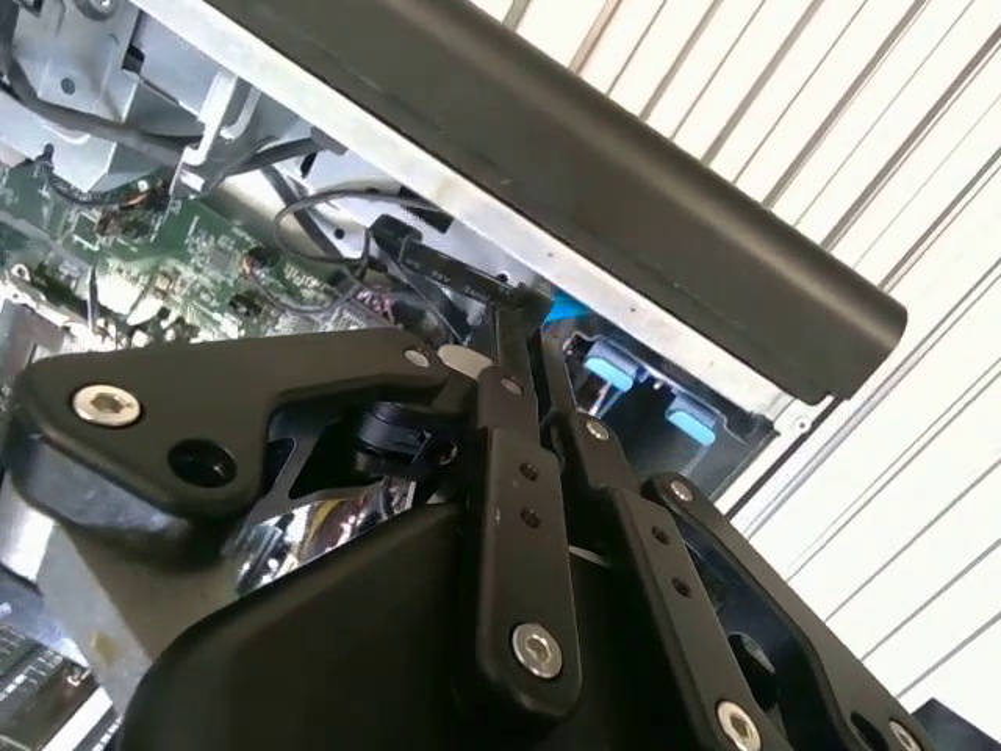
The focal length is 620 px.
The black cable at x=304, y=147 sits 230 mm from the camera.
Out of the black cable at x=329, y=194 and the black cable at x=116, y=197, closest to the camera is the black cable at x=329, y=194.
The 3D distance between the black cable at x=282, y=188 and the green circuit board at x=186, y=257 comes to 71 mm.
